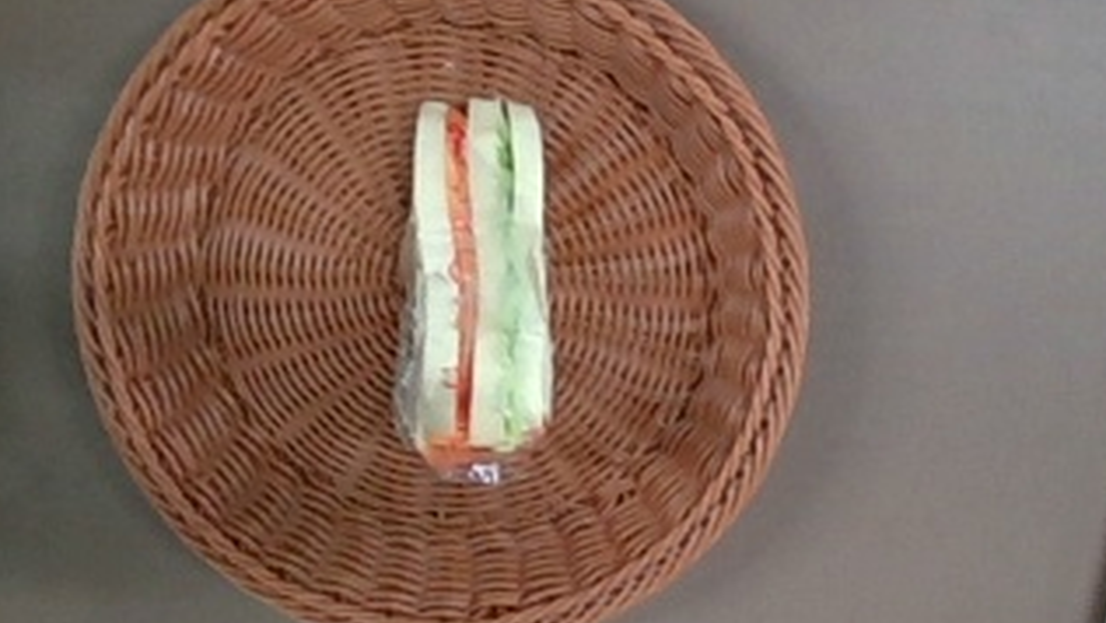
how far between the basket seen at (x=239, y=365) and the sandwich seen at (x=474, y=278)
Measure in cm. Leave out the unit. 14.7
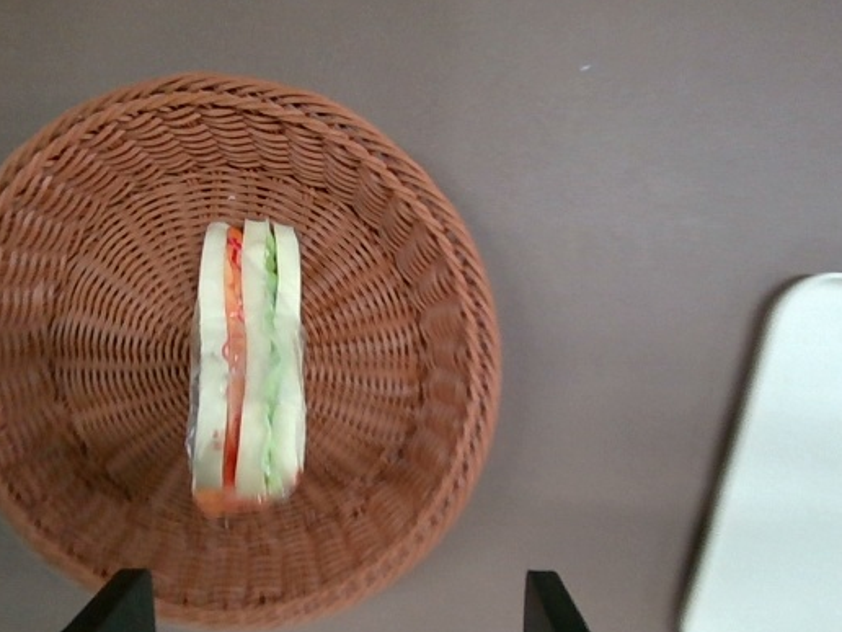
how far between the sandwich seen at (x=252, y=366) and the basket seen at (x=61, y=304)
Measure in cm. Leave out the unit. 14.9
